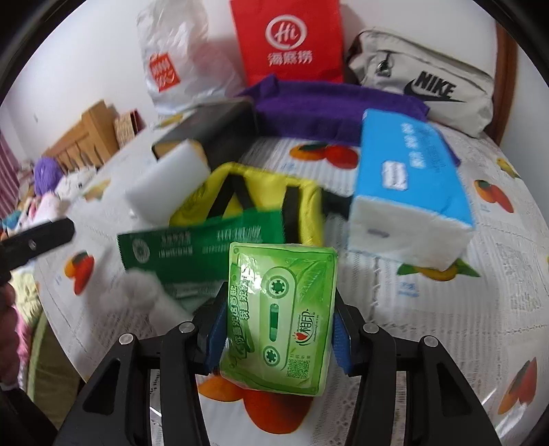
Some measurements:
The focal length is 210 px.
| the surface at [107, 306] distance from viewpoint | 0.14 m |
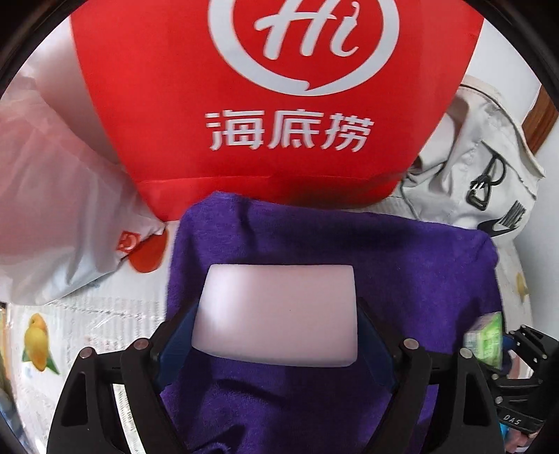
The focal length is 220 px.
| the surface at [202, 330] distance from viewpoint | 0.09 m |
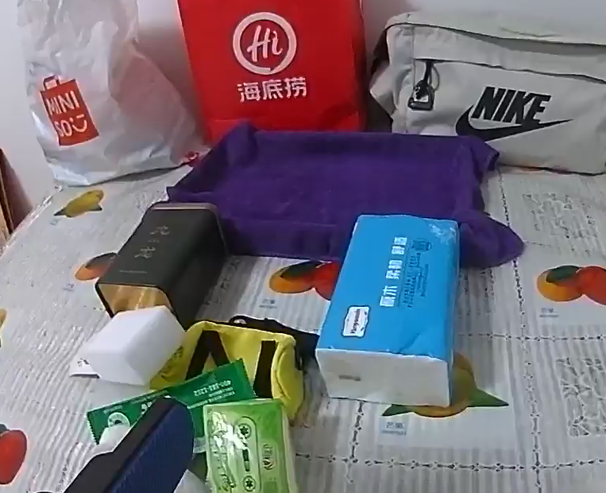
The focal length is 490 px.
| the surface at [414, 9] distance from viewpoint | 0.64 m |
